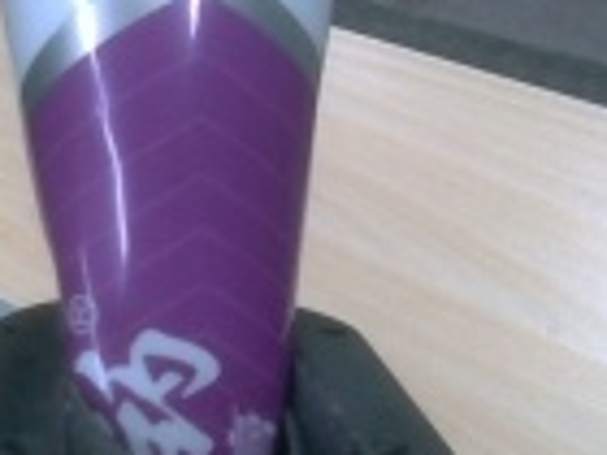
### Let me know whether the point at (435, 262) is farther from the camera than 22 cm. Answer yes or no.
Yes

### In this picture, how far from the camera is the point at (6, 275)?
31.6 cm

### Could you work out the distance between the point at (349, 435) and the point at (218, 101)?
3.0 cm

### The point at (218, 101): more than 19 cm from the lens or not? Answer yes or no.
No

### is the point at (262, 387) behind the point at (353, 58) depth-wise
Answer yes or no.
No

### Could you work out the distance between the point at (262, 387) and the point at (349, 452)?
1.1 cm

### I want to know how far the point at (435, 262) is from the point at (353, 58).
12.9 cm

